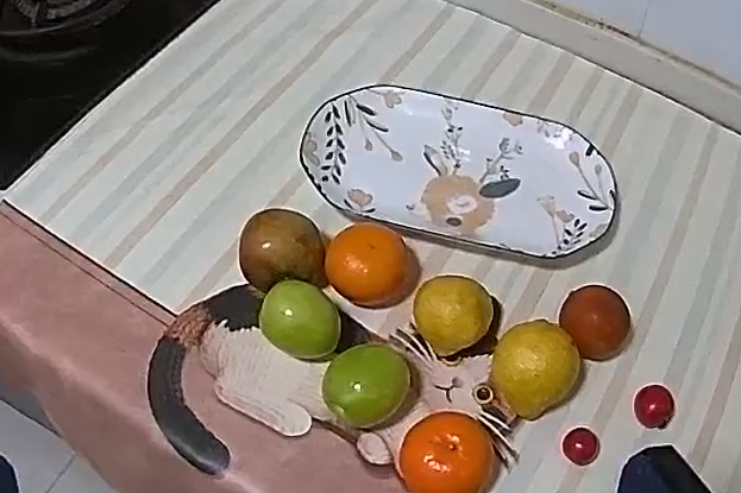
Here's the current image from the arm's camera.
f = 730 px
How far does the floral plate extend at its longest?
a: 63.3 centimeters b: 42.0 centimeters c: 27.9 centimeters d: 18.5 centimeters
c
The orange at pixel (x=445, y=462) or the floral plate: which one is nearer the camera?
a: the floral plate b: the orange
b
